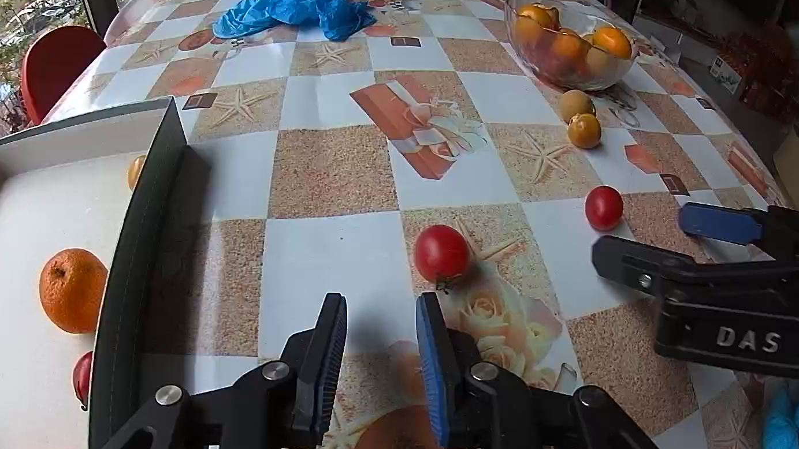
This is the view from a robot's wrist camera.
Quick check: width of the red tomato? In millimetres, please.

23

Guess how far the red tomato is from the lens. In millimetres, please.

132

